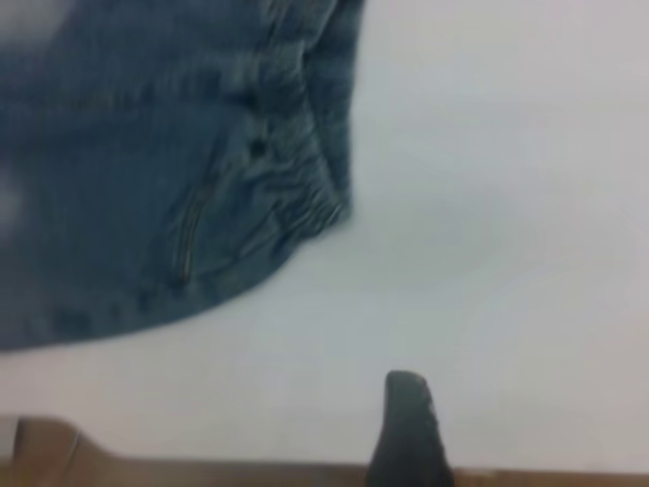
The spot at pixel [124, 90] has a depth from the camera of 19.6 inches.
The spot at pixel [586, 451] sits 14.4 inches from the camera.
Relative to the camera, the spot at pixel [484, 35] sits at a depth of 18.7 inches.
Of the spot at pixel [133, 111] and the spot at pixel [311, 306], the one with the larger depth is the spot at pixel [133, 111].
